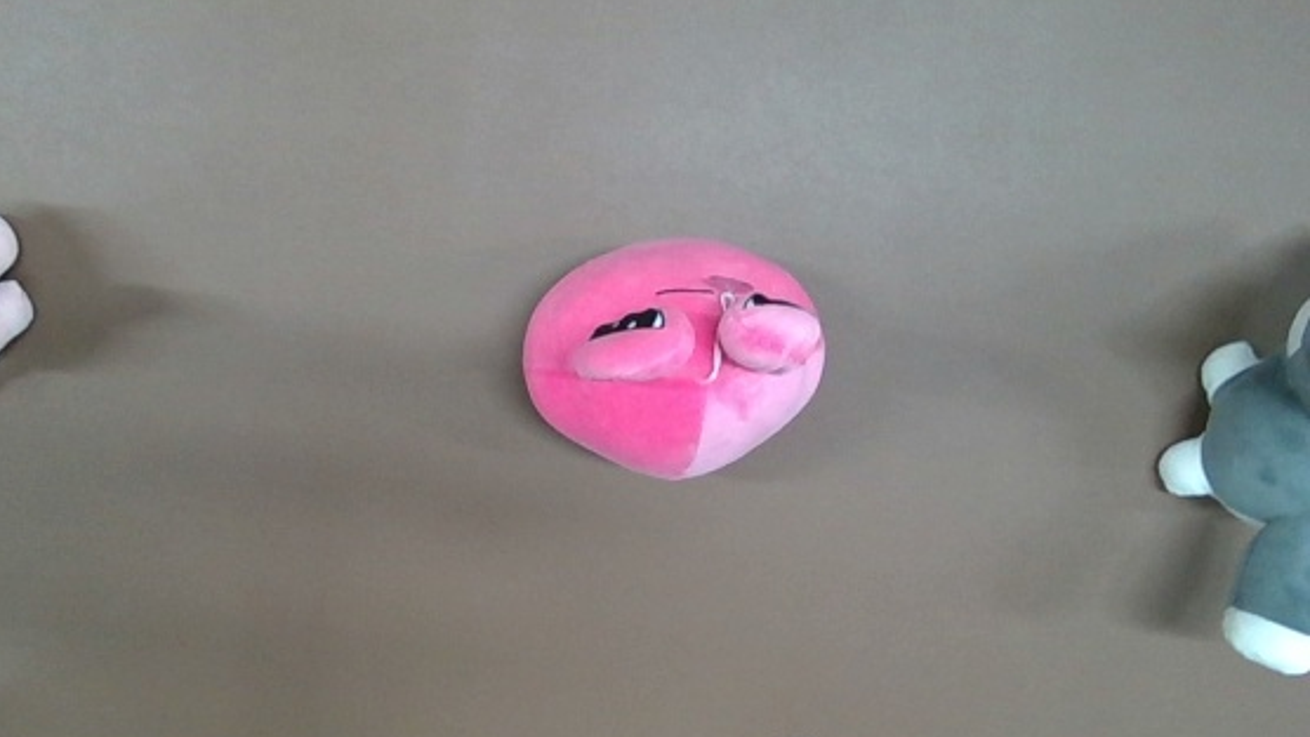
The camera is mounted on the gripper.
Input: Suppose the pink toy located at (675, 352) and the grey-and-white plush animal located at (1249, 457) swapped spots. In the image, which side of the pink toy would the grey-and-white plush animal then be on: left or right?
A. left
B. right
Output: A
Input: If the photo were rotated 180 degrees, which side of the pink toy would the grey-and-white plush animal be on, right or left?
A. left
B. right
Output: A
